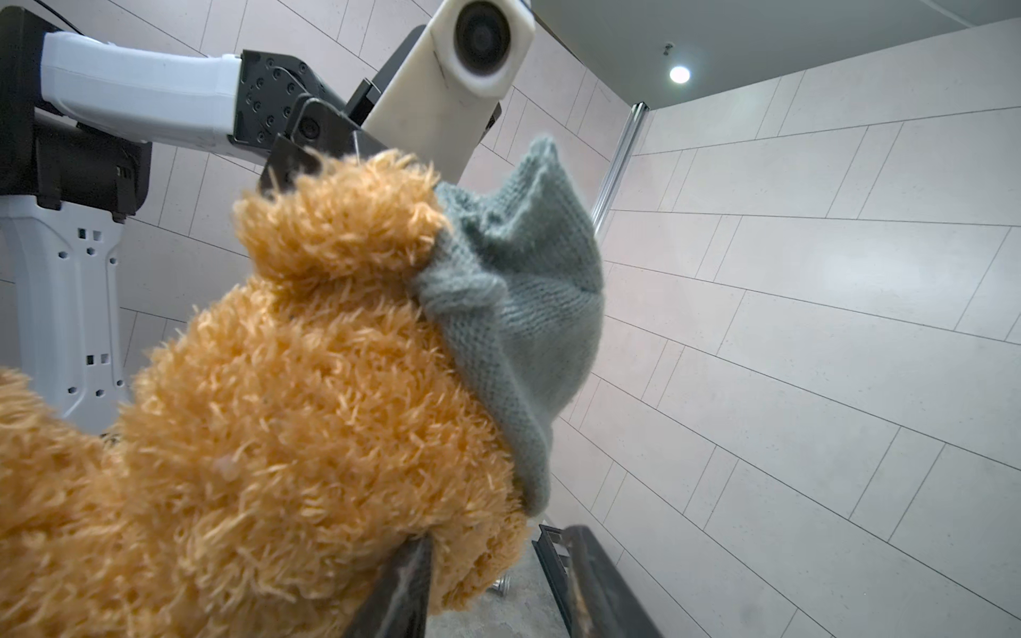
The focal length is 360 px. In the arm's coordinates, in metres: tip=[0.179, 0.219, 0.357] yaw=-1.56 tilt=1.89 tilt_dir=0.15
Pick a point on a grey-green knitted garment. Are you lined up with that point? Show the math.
Grey-green knitted garment: at (491, 317)
Going straight down, the gripper lands at: (487, 549)
Error right in the picture ≈ -0.020 m
Error up in the picture ≈ -0.005 m (measured parallel to the ground, though from here the point appears above the landing spot)
Picture right, in the arm's axes = (cos(yaw), sin(yaw)) = (cos(-1.56), sin(-1.56)) = (0.011, -1.000)
Picture up, in the arm's axes = (-sin(yaw), cos(yaw)) = (1.000, 0.011)
Move = error right × picture right + error up × picture up = -0.020 × (0.011, -1.000) + (-0.005) × (1.000, 0.011) = (-0.005, 0.020) m
New position = tip + move = (0.179, 0.219) + (-0.005, 0.020) = (0.174, 0.239) m
Distance to move = √((-0.005)² + 0.020²) = 0.021 m
Lined up (within 0.02 m)? 0.021 ≥ 0.02, so no
